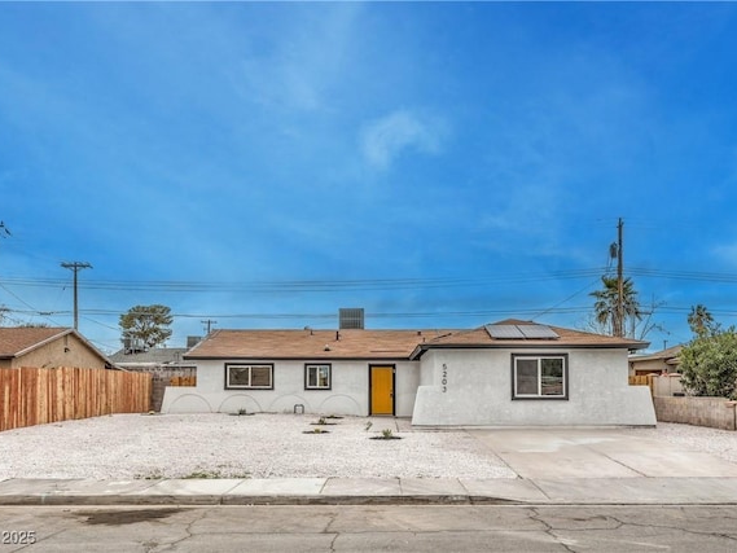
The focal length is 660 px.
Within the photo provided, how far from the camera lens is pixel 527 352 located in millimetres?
19627

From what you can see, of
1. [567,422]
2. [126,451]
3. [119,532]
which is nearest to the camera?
[119,532]

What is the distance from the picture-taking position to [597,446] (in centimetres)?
1510

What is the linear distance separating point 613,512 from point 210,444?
33.4 ft

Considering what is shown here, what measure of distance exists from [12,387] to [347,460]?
1218 cm

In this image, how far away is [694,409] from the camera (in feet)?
66.1

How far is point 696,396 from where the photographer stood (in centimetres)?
2116

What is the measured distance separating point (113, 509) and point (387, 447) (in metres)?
7.31

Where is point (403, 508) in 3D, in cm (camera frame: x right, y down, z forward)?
(47, 315, 892)

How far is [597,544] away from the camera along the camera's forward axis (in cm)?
675

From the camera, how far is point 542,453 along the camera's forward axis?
13812 millimetres

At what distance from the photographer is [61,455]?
14.2 meters

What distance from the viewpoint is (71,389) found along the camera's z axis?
2384cm

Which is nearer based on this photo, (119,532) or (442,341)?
(119,532)

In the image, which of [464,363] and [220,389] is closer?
[464,363]

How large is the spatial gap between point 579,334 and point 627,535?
46.8 feet

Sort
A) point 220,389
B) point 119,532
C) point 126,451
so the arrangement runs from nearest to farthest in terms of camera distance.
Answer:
point 119,532
point 126,451
point 220,389

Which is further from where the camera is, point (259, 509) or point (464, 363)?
point (464, 363)

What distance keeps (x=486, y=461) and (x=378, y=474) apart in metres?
2.63

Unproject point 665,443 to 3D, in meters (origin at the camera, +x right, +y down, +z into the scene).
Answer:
(6.99, 3.94, 15.43)

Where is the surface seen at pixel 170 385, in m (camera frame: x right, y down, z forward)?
(-9.63, 5.30, 32.09)

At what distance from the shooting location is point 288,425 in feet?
71.2

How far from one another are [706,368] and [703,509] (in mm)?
13360
